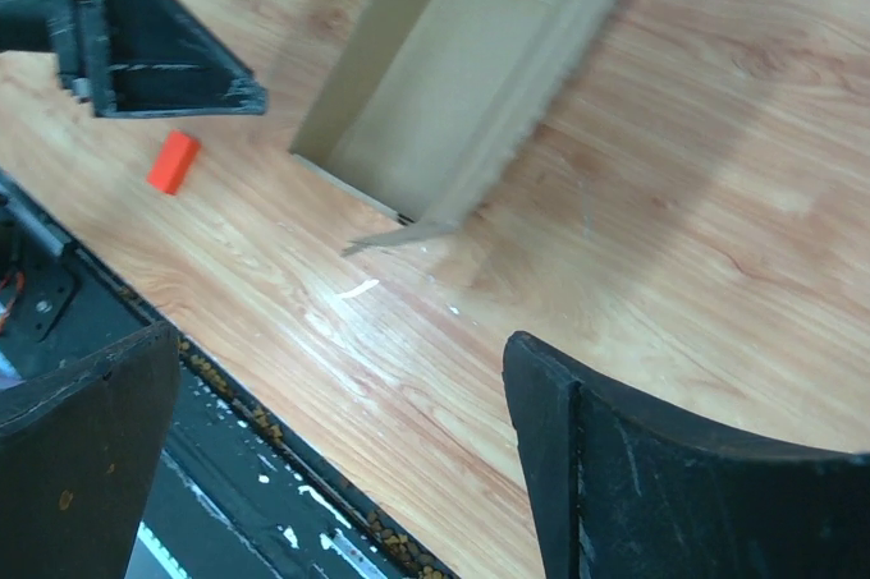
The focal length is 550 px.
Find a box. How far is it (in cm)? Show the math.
Location: (426, 106)
Edges: (358, 23), (528, 135)
Size in pixels = √((528 - 358)² + (135 - 23)²) = 204 px
Real size ≈ 14.9 cm
Depth = focal length × real size / size in pixels = 550 × 14.9 / 204 = 40.2 cm
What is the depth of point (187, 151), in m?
0.455
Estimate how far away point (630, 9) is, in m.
0.351
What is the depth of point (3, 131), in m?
0.559
